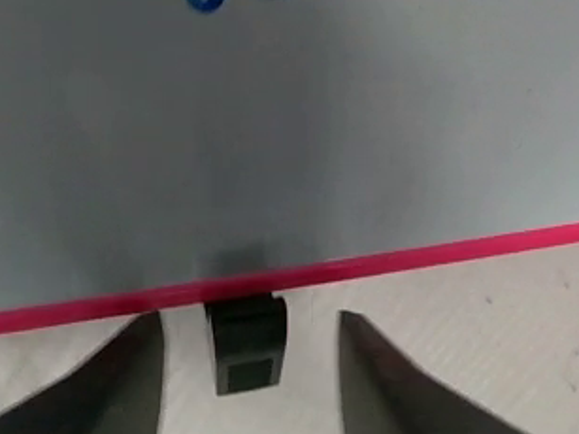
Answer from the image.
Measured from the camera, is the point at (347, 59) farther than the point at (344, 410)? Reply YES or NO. NO
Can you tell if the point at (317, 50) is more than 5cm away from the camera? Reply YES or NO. YES
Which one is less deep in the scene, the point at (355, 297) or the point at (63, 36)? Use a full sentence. Comparing the point at (355, 297) with the point at (63, 36), the nearer to the camera is the point at (63, 36).
